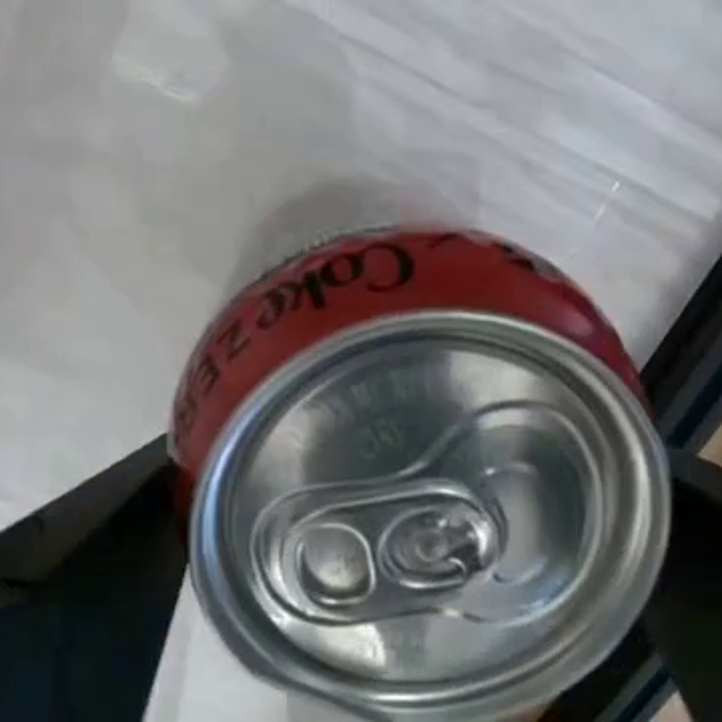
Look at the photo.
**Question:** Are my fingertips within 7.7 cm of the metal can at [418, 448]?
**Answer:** Yep.

